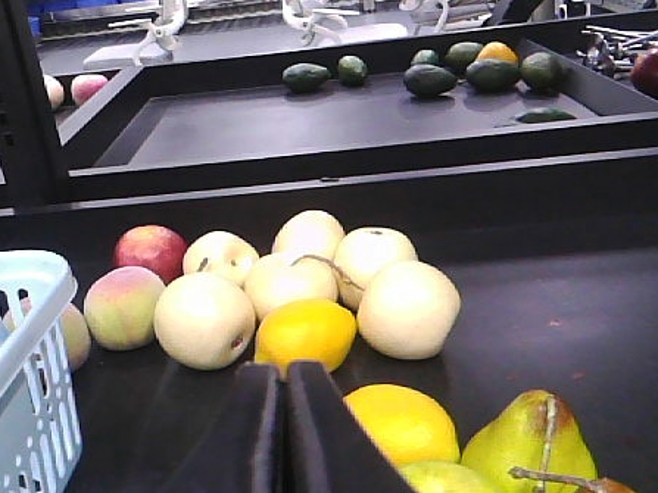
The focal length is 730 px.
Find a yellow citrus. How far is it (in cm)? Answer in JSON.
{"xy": [306, 330], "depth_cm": 57.0}
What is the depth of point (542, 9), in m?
2.376
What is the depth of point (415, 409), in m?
0.456
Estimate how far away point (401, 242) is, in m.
0.663
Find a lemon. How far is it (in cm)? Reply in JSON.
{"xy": [493, 50], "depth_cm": 135.0}
